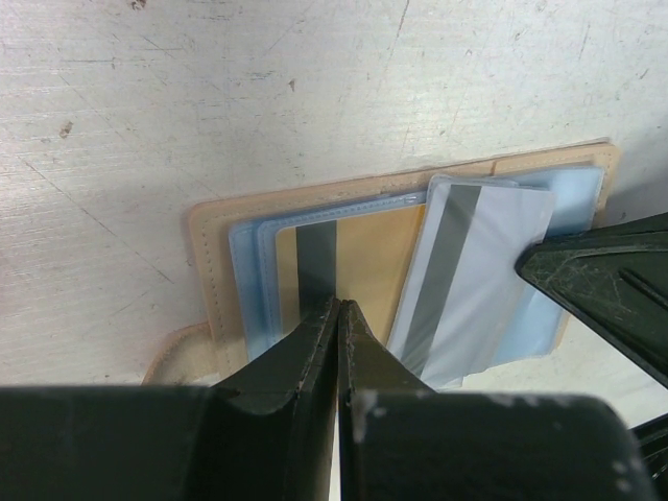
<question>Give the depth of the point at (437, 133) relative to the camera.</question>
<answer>It's about 14.2 centimetres away.</answer>
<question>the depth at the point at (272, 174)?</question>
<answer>Around 13.0 centimetres.</answer>
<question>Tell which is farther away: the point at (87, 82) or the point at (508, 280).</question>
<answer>the point at (508, 280)</answer>
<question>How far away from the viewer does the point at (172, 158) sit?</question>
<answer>That's 11.8 centimetres.</answer>
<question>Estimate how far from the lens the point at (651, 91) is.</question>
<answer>16.6 centimetres from the camera.</answer>
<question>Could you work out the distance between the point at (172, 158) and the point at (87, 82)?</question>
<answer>I get 2.5 centimetres.</answer>
